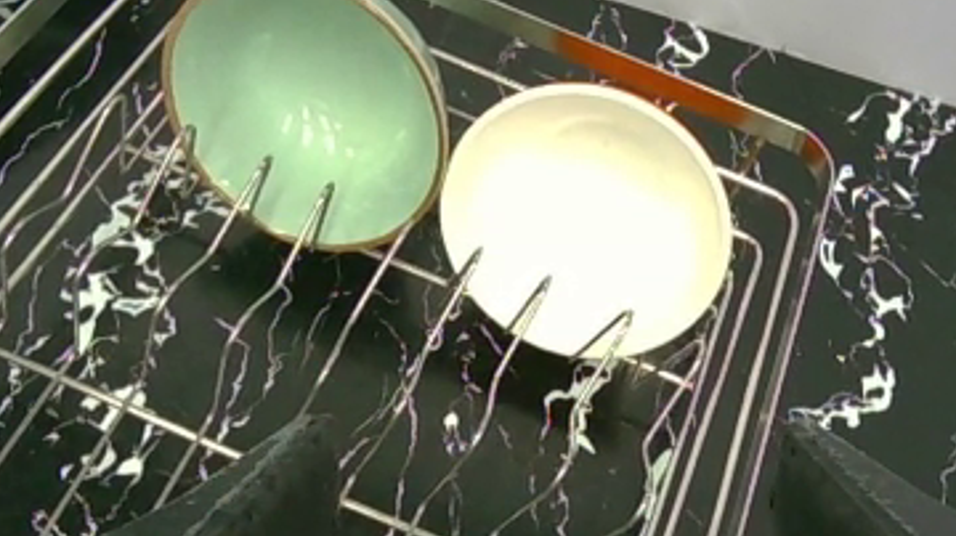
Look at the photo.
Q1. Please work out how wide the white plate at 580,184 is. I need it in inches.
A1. About 4.5 in, judging by the image.

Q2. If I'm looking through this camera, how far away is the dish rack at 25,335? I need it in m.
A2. Maybe 0.435 m.

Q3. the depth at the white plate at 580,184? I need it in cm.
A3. Looks like 41.9 cm.

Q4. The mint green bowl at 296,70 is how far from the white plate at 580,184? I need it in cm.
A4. It comes to 12.5 cm.

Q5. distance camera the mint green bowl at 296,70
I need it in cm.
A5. It's roughly 42.3 cm from the lens.

